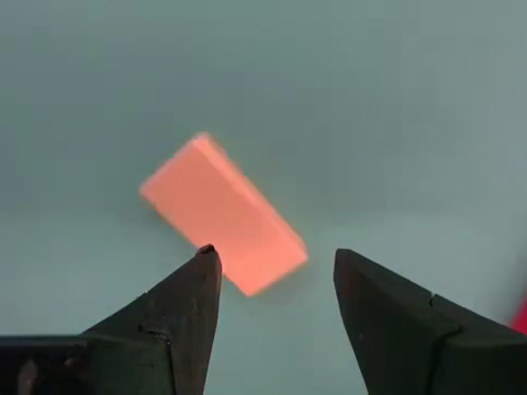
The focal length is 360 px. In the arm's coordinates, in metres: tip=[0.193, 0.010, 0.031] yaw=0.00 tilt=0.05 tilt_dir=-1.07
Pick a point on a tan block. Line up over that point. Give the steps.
Tan block: at (223, 214)
Spot straight below the gripper: (271, 220)
Gap right in the image ≈ -0.019 m
Gap up in the image ≈ 0.002 m
Image right, in the arm's axes = (cos(yaw), sin(yaw)) = (cos(0.00), sin(0.00)) = (1.000, 0.000)
Image up, in the arm's axes = (-sin(yaw), cos(yaw)) = (0.000, 1.000)
Move = gap right · image right + gap up · image up = -0.019 · (1.000, 0.000) + 0.002 · (0.000, 1.000) = (-0.019, 0.002) m
Target = tip + move = (0.193, 0.010) + (-0.019, 0.002) = (0.174, 0.012) m
Distance to move = √((-0.019)² + 0.002²) = 0.019 m
Already lined up (within 0.02 m)? 0.019 < 0.02, so yes
